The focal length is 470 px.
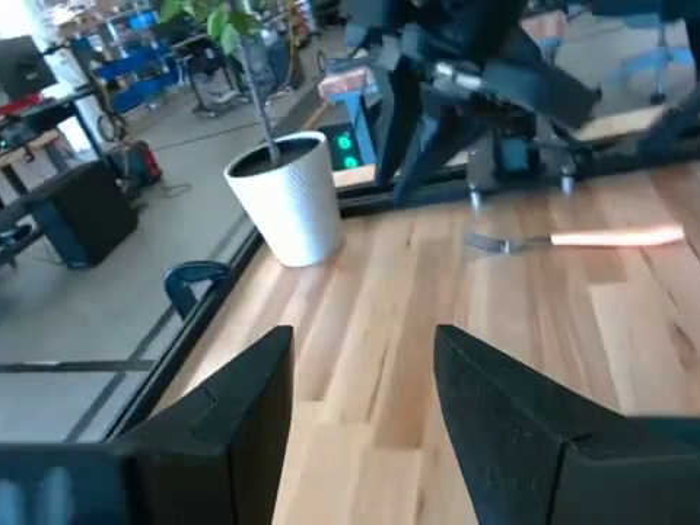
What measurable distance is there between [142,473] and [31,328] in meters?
3.591

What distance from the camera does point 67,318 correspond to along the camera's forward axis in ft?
9.552

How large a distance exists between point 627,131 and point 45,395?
103.43 inches

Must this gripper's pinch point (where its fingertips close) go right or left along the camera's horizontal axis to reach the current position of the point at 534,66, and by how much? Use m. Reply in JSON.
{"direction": "right", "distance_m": 0.083}

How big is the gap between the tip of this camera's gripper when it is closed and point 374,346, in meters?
0.351

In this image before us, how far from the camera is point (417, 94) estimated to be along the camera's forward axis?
1.044 ft

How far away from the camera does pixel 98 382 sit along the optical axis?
7.298 feet

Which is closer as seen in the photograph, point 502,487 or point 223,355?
point 502,487

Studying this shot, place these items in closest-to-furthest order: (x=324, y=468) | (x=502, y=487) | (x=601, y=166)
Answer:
(x=502, y=487), (x=324, y=468), (x=601, y=166)

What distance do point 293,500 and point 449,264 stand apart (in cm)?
29.7

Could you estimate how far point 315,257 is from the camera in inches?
24.22

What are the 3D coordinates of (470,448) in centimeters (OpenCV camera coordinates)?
(2.2, 3.4, 8.8)

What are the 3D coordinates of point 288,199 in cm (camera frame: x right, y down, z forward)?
(-7.5, -7.6, 56.2)

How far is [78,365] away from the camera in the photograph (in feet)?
7.910

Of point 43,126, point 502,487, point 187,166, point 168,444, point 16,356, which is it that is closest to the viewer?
point 168,444

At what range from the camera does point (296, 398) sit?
1.400ft

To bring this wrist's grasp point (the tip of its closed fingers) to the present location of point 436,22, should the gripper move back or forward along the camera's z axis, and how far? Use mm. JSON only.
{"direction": "forward", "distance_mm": 165}

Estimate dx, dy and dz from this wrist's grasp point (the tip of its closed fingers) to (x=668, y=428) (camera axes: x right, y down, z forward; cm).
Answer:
(18.2, 7.7, 17.4)

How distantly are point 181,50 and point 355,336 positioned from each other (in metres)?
5.925

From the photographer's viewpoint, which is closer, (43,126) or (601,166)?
(601,166)

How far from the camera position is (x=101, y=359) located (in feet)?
7.854

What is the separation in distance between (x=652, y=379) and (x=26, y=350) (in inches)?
127.50

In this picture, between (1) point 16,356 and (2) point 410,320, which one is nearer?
(2) point 410,320

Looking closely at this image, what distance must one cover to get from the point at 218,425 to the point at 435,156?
0.273 meters

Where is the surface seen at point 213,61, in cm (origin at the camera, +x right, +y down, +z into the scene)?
(-170.7, -250.1, 581.0)

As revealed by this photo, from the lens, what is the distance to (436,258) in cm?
54.6

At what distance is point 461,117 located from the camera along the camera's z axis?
0.959 ft
